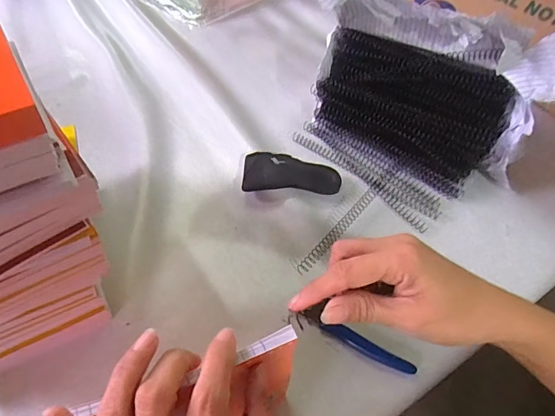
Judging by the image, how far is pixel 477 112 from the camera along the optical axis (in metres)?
0.475

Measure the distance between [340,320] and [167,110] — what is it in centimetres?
42.7

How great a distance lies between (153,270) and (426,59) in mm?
408

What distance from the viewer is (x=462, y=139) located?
0.467m

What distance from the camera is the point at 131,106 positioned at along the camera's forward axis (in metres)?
0.561

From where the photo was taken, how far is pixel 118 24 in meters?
0.685

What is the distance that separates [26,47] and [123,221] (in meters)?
0.411

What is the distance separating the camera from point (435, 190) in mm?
483

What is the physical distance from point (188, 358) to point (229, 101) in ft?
1.429

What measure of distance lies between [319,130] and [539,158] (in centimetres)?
29.3

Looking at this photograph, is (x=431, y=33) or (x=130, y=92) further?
(x=130, y=92)

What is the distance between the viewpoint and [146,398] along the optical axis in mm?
190

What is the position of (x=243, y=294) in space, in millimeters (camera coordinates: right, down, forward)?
(-35, 89, 398)

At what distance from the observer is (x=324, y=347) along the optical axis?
0.365m

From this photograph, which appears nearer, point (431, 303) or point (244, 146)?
point (431, 303)

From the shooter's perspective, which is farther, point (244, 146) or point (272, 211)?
point (244, 146)

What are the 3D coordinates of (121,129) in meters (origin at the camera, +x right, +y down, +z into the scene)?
(-0.214, -0.108, 0.534)

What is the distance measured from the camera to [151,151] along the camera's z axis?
1.689 ft

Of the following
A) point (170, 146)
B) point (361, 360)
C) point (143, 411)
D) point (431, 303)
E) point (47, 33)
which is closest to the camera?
point (143, 411)

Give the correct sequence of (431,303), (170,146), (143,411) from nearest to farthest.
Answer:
(143,411) < (431,303) < (170,146)

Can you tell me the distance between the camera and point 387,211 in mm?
465

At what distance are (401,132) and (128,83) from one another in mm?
406

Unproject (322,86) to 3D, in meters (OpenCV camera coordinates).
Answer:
(0.061, -0.166, 0.531)
